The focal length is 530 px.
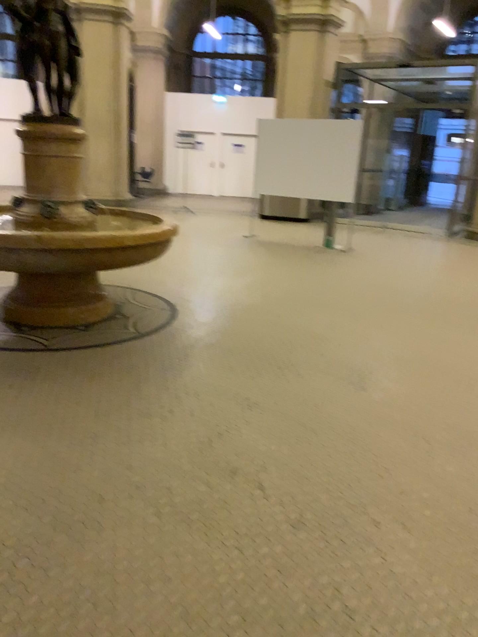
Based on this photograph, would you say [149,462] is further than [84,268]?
No

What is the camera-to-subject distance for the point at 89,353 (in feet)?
12.0

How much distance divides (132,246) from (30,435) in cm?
164

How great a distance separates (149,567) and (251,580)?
1.14 ft

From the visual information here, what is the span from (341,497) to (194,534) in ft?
2.15

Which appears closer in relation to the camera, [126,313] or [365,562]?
[365,562]

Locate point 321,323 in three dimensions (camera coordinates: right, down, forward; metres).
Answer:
(0.72, 0.10, 4.57)

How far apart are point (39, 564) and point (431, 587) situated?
1318 millimetres

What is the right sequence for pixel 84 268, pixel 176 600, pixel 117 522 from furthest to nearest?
pixel 84 268, pixel 117 522, pixel 176 600

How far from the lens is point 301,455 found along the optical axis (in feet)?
8.30

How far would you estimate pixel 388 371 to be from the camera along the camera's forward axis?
143 inches

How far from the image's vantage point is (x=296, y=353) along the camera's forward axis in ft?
12.6

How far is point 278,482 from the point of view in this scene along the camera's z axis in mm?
2307

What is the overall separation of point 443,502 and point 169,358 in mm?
2006

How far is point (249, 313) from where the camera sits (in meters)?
4.70

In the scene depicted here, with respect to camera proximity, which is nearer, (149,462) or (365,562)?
(365,562)

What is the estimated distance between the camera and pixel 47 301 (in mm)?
4137

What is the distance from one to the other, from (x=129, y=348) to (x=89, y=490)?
5.57 feet

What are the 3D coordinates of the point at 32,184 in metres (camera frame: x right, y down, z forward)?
(-1.55, -0.96, 3.98)

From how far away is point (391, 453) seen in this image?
8.52ft

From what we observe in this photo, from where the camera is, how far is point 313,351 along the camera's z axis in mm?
3928

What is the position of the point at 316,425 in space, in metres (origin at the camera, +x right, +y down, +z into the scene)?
(0.42, 0.61, 2.82)

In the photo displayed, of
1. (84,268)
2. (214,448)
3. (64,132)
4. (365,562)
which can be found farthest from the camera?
(64,132)
